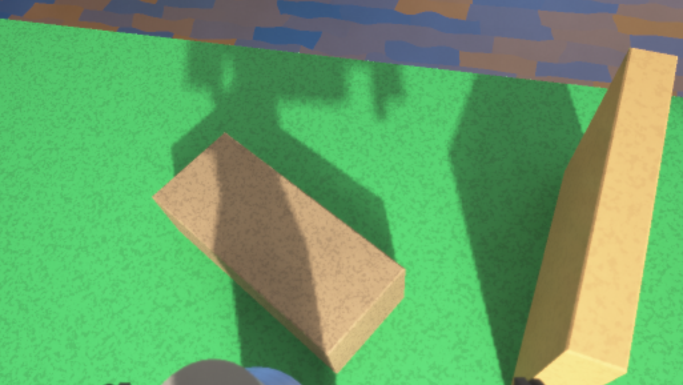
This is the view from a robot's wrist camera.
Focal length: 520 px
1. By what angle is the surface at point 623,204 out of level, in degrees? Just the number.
0
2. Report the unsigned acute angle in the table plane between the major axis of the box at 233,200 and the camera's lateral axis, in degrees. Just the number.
42
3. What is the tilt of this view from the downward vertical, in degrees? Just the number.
31
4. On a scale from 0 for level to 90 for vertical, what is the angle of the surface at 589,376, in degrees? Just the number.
90
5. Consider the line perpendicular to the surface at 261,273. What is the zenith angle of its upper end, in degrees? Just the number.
0
